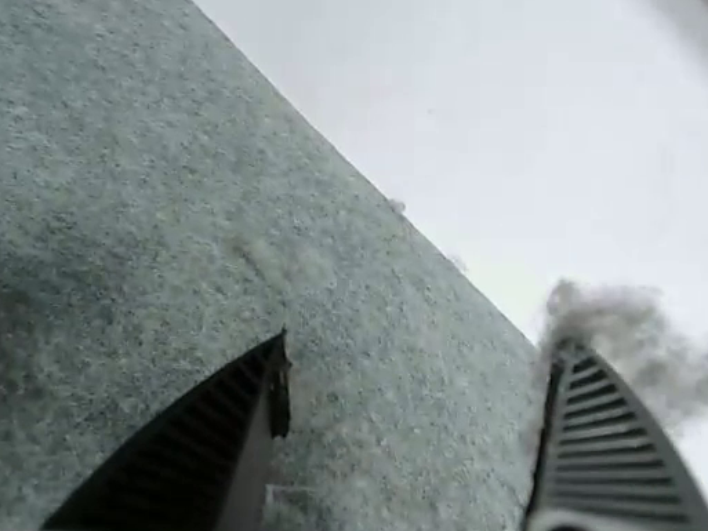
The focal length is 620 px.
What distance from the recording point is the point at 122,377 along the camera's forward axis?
0.689 ft

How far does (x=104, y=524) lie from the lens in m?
0.08

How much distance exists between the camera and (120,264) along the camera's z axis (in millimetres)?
241

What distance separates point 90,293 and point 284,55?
260 millimetres

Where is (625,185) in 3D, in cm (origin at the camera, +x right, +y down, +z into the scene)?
(17.0, -5.0, 39.9)

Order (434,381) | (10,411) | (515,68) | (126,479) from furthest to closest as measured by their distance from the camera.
1. (515,68)
2. (434,381)
3. (10,411)
4. (126,479)

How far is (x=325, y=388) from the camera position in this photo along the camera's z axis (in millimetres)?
276

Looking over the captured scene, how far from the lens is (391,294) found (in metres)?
0.37

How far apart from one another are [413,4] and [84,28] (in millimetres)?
194

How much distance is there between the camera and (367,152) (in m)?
0.44

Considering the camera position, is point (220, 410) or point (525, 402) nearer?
point (220, 410)

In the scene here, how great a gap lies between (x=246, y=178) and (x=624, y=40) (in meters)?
0.23

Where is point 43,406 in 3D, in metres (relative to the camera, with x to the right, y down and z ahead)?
(-0.095, 0.043, 0.186)

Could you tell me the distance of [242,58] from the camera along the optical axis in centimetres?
42.6

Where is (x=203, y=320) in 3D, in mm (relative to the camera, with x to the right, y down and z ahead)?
(-62, 23, 251)

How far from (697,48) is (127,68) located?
31.4cm

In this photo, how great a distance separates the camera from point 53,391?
0.19 meters

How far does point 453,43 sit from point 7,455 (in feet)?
1.10

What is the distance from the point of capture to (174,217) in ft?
0.92

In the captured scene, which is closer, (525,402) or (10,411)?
(10,411)

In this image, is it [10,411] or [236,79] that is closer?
[10,411]

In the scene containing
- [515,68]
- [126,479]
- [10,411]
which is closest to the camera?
[126,479]

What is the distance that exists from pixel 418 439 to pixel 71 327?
169mm
